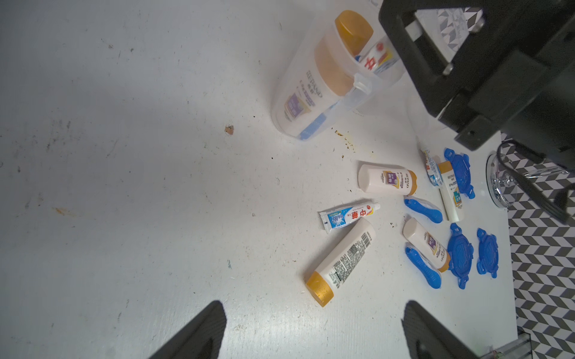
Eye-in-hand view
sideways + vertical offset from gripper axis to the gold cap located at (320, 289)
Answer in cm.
Go 2.0 cm right and 11.7 cm down.

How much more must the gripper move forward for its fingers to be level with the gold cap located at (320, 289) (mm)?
101 mm forward.

